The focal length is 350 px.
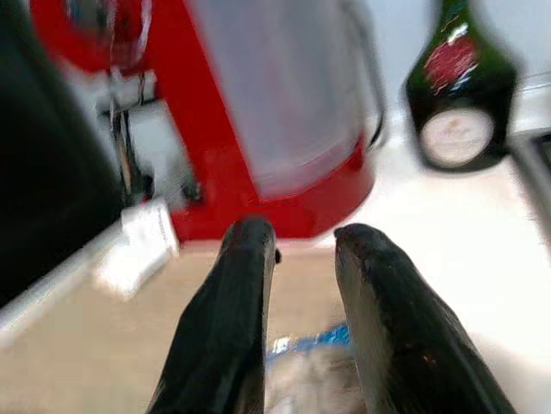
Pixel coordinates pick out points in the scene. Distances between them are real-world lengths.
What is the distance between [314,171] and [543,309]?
0.585ft

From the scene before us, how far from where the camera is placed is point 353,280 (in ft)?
0.272

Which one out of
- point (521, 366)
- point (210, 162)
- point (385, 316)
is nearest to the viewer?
point (385, 316)

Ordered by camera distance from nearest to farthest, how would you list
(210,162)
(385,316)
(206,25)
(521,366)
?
(385,316) → (521,366) → (206,25) → (210,162)

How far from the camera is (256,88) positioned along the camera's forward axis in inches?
10.30

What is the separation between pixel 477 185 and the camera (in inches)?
12.97

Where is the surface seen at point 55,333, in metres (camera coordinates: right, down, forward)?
(-0.194, 0.116, 0.305)

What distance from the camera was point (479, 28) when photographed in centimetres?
29.9

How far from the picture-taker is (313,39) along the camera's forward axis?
0.267 m

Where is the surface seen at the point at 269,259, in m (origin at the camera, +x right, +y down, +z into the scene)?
(-0.001, 0.014, 0.084)

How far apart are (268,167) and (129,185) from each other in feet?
0.665

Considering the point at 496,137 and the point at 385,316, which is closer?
the point at 385,316

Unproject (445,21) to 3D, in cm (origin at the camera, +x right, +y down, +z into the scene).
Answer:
(15.1, -16.0, 30.8)

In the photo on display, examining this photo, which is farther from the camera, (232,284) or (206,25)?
(206,25)

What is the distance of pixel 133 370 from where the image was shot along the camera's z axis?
23.8cm

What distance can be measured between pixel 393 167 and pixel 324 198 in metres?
0.136

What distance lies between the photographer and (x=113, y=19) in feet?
0.888

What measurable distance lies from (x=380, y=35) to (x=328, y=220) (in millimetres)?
217

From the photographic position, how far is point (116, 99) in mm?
365

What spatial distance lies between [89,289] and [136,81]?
21.2cm

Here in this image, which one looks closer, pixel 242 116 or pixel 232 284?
pixel 232 284

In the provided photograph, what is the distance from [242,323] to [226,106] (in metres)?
0.235

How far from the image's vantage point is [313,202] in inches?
12.15
